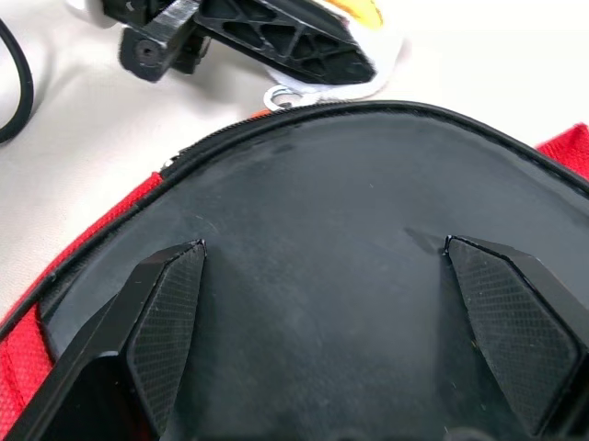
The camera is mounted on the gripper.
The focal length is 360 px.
Operator: Depth-wise, which is further back, pixel x=21, y=56 or pixel x=363, y=133? Reply in plain English.
Robot: Comparing pixel x=363, y=133 and pixel x=21, y=56, the more distant object is pixel x=21, y=56.
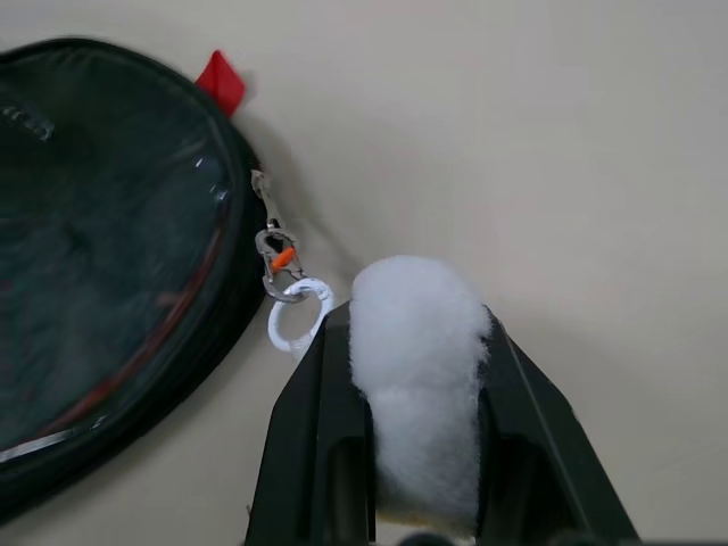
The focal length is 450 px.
Operator: Depth-wise, which is further back, pixel x=385, y=423 or pixel x=133, y=444? Reply in plain English.
Robot: Comparing pixel x=133, y=444 and pixel x=385, y=423, the more distant object is pixel x=133, y=444.
